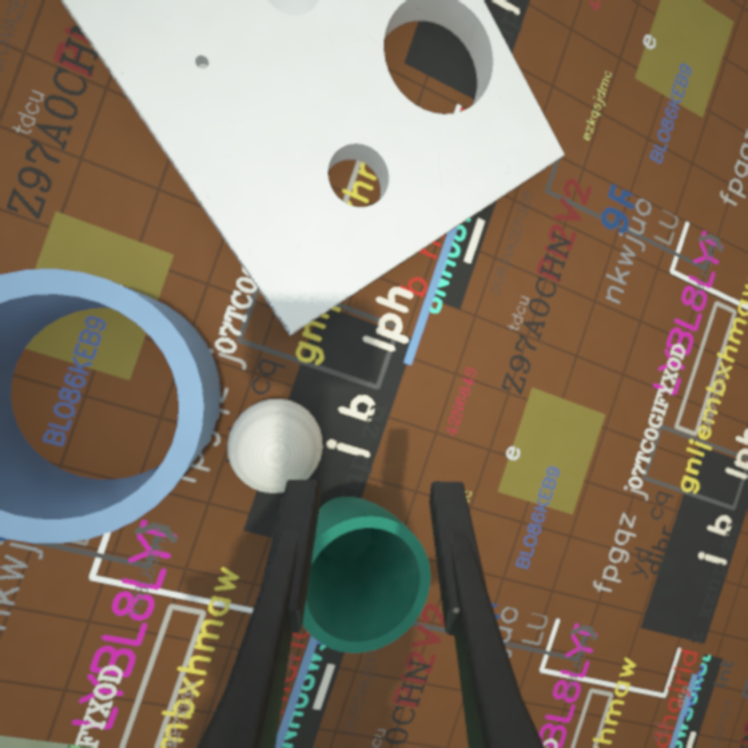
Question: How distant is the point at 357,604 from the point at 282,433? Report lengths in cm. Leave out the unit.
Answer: 8

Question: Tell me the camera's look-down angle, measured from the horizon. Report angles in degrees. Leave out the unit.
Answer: 77

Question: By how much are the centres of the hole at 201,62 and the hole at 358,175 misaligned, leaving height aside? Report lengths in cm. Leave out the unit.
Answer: 8

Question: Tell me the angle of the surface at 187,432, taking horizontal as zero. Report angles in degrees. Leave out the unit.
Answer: 0

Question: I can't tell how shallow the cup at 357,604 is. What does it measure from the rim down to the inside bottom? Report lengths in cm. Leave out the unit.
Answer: 5

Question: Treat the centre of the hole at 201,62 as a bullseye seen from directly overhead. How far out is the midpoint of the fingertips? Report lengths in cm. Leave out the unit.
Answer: 17

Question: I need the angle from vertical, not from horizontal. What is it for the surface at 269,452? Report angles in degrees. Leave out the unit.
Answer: 81

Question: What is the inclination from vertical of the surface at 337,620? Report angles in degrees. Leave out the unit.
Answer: 5

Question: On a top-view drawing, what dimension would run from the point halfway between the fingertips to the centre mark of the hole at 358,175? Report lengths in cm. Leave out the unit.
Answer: 12

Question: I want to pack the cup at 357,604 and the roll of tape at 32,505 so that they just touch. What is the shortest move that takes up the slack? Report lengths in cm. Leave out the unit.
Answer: 5

